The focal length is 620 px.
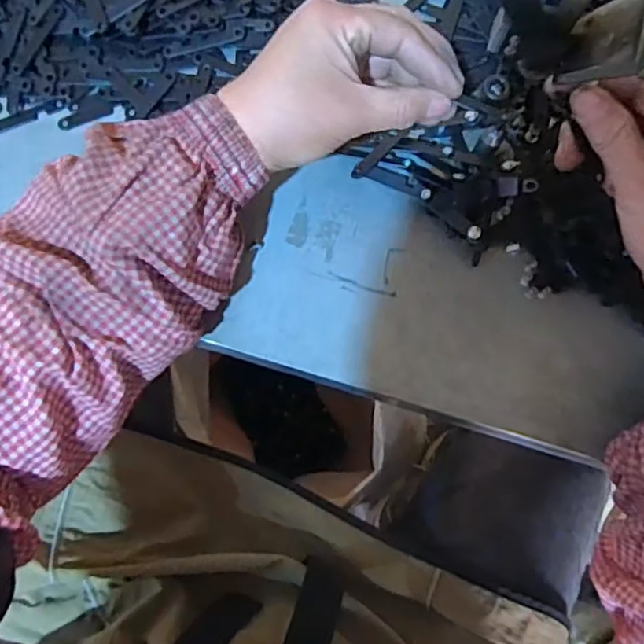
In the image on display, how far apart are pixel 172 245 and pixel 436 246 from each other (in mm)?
162

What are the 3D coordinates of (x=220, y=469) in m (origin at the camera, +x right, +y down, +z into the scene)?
(-0.094, 0.137, 0.578)

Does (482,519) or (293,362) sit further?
(482,519)

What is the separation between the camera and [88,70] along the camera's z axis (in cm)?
38.2

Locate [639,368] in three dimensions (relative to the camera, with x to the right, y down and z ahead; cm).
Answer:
(18.4, 2.7, 36.0)

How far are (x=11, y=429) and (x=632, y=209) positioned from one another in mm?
315

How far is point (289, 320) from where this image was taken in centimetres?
36.4

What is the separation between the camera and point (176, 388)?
2.161ft

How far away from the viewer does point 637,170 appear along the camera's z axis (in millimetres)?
294

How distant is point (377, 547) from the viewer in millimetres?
535

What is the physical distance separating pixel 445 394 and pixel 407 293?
63 mm

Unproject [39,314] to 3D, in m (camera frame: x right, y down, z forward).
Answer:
(-0.130, -0.003, 0.286)

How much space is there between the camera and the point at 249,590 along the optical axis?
1.656 feet

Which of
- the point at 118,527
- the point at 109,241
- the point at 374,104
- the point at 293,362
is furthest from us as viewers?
the point at 118,527

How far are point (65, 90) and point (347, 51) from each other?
19.0 cm

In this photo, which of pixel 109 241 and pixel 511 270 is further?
pixel 511 270

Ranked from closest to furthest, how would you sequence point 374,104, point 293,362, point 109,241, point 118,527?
point 109,241, point 374,104, point 293,362, point 118,527

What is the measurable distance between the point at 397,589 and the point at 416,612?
25 mm

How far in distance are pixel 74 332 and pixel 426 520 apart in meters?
0.384

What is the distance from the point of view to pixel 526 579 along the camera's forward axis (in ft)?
1.694

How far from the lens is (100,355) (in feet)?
0.999

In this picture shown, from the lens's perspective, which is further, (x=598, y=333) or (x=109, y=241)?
(x=598, y=333)

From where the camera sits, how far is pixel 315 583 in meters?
0.464
